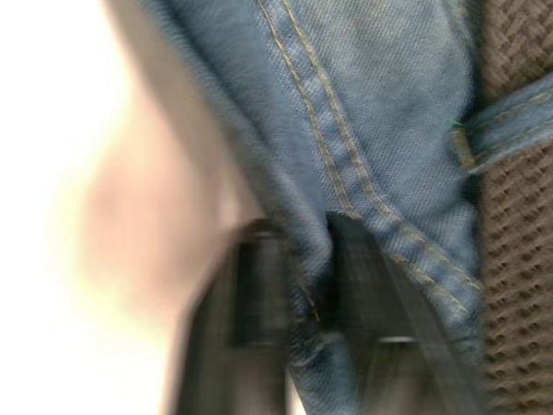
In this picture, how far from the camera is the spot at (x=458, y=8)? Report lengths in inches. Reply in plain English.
The spot at (x=458, y=8) sits 5 inches from the camera.
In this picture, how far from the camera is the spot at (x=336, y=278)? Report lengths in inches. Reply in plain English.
The spot at (x=336, y=278) sits 3 inches from the camera.
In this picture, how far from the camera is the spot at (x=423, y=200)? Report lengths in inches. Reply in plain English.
The spot at (x=423, y=200) sits 4 inches from the camera.
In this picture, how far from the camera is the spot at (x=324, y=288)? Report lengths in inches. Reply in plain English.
The spot at (x=324, y=288) sits 3 inches from the camera.
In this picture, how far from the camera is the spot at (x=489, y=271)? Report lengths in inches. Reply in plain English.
The spot at (x=489, y=271) sits 4 inches from the camera.
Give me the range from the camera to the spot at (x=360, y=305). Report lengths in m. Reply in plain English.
From the lens, the spot at (x=360, y=305) is about 0.07 metres away.
